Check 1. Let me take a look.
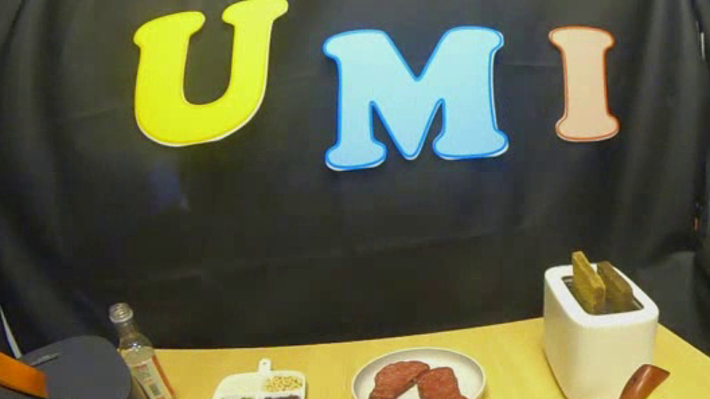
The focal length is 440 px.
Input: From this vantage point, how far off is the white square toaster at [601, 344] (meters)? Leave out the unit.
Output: 0.42
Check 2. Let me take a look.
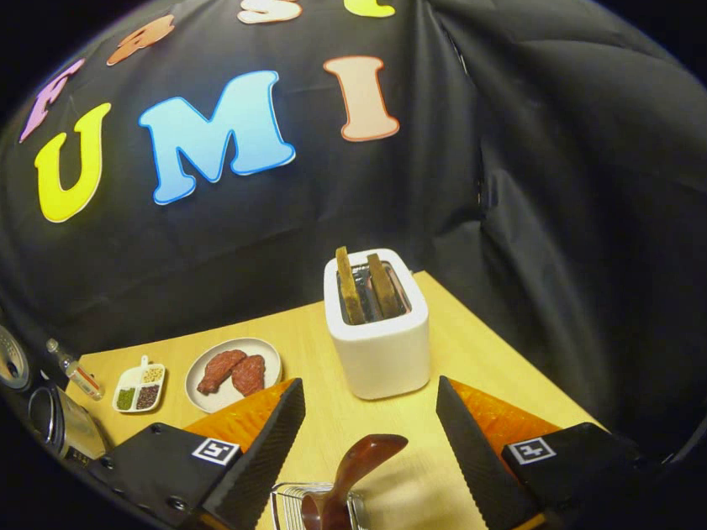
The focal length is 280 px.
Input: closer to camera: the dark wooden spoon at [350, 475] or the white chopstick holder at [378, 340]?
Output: dark wooden spoon
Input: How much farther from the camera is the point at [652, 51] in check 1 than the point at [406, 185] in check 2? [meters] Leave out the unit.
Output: 0.11
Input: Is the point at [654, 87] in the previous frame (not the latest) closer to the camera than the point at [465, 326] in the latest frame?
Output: No.
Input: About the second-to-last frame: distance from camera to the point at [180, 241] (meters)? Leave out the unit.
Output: 0.83
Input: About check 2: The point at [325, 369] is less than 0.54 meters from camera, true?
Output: Yes.
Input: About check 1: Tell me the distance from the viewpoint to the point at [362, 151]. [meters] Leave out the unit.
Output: 0.82
